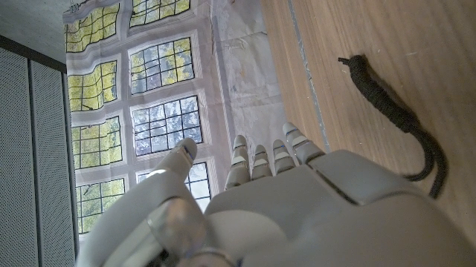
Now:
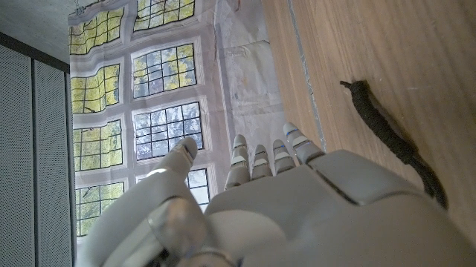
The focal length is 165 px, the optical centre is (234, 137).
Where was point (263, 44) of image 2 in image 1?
[261, 35]
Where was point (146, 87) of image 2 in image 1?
[143, 82]
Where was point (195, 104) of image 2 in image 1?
[193, 98]
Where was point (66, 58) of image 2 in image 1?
[62, 57]
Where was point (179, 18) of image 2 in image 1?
[175, 12]
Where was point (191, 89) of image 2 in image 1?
[189, 83]
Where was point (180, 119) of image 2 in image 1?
[178, 114]
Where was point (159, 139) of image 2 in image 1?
[158, 134]
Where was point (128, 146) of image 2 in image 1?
[127, 142]
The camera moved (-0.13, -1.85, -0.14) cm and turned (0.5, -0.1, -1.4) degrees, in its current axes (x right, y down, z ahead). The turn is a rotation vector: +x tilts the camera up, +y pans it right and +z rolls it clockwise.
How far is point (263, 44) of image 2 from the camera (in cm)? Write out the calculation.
In image 1: (261, 35)
Lens distortion: small, but non-square pixels can throw off triangulation
Depth by eye ≈ 62.3 cm
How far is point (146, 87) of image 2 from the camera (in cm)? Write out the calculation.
In image 1: (143, 82)
Lens distortion: small
With the camera's turn undone = (143, 82) rotated by (-0.5, 0.1, 1.4) degrees = (145, 81)
Shift in y = 81 − 87 = -6 px, too small to triangulate
Depth by eye ≈ 66.3 cm
